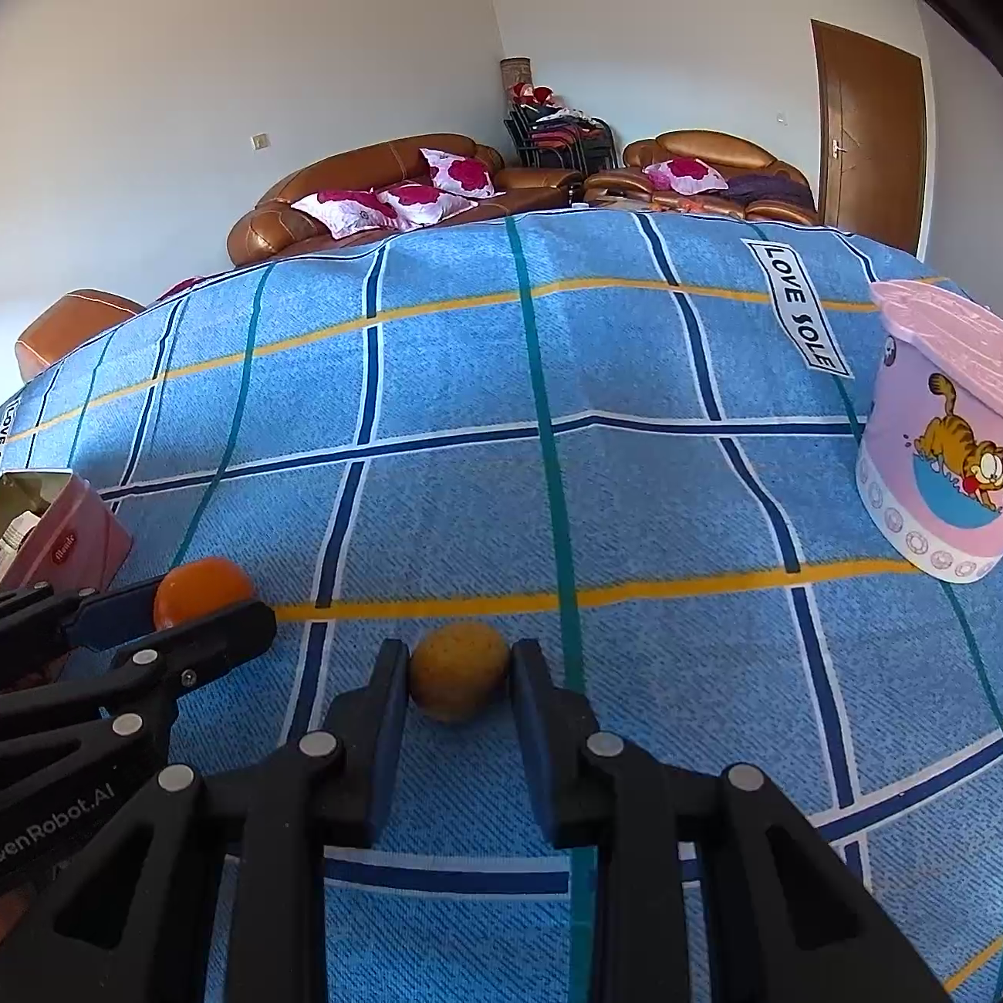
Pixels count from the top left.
Before I do anything, I need to know how wide the small yellow-brown fruit located at (460, 663) is. Answer in a sentence.
The small yellow-brown fruit located at (460, 663) is roughly 23mm across.

farther from camera: the orange located at (203, 586) or the small yellow-brown fruit located at (460, 663)? Answer in a sentence.
Of the orange located at (203, 586) and the small yellow-brown fruit located at (460, 663), the more distant from the viewpoint is the orange.

